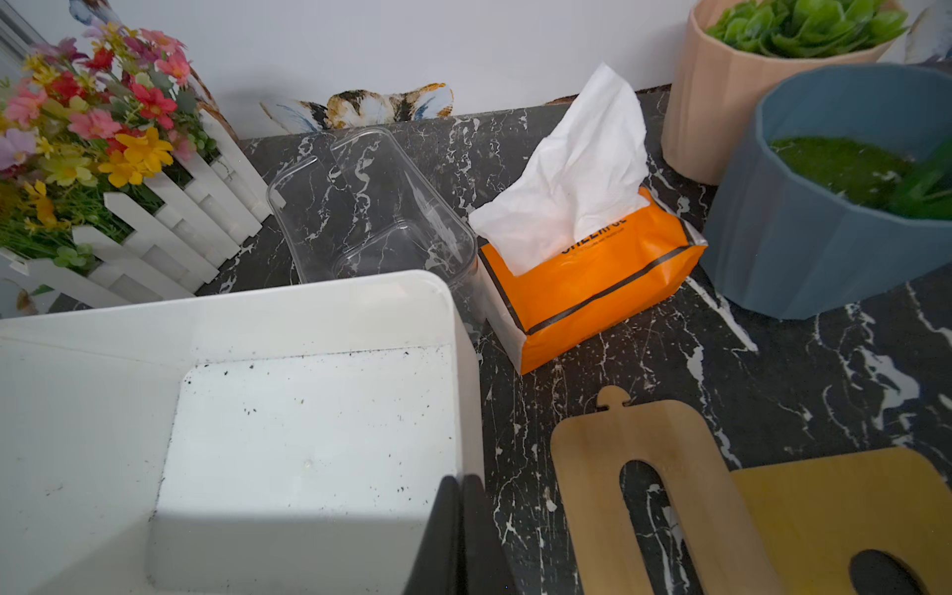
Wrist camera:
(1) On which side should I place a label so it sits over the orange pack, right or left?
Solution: Right.
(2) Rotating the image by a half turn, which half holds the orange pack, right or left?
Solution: Left.
